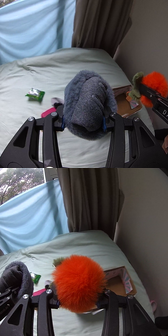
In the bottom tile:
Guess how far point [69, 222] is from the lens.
Around 73.1 centimetres.

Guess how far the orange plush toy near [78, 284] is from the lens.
Around 7.0 centimetres.

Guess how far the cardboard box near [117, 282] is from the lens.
Around 41.5 centimetres.

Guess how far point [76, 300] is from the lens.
Around 6.6 centimetres.

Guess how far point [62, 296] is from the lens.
Around 6.8 centimetres.

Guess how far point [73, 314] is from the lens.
Around 31.4 centimetres.

